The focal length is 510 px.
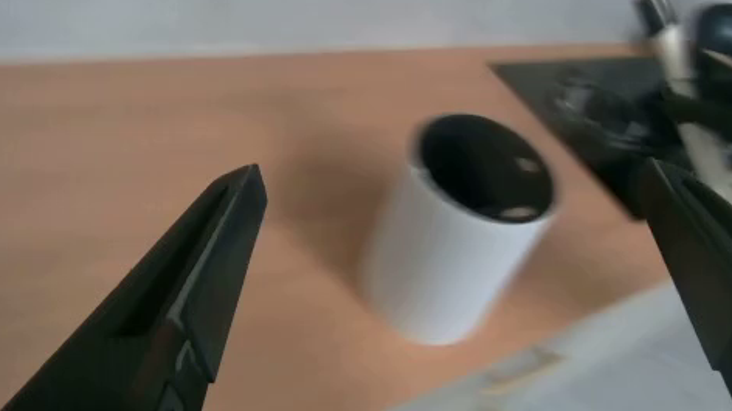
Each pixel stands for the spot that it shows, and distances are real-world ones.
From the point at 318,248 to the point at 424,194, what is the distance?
0.680ft

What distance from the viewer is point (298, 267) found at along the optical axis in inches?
22.09

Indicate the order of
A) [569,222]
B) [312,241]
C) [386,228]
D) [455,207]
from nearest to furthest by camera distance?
[455,207], [386,228], [312,241], [569,222]

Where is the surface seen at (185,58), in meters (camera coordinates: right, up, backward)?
(-0.261, 0.214, -0.763)

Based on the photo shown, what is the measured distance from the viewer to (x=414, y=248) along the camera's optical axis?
0.446 metres

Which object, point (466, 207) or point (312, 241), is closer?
point (466, 207)

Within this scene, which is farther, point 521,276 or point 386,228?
point 521,276

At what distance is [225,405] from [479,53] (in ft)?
2.636

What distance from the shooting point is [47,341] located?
0.454m

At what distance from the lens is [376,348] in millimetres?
517

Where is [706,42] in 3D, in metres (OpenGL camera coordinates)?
(0.701, 0.336, -0.976)

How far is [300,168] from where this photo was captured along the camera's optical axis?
0.665 metres

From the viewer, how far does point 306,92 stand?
776mm

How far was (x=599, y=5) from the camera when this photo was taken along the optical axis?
1.031 metres

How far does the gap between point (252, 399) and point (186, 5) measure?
1.816 feet

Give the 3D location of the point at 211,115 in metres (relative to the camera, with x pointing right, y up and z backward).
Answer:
(-0.202, 0.119, -0.693)

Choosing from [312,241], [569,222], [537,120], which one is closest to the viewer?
[312,241]

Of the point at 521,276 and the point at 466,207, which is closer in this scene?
the point at 466,207

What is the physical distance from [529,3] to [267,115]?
592 millimetres

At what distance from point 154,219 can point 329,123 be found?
0.922 ft

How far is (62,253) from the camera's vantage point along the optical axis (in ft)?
1.676

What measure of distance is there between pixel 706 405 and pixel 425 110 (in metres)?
1.310

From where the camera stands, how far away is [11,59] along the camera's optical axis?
67.7 centimetres
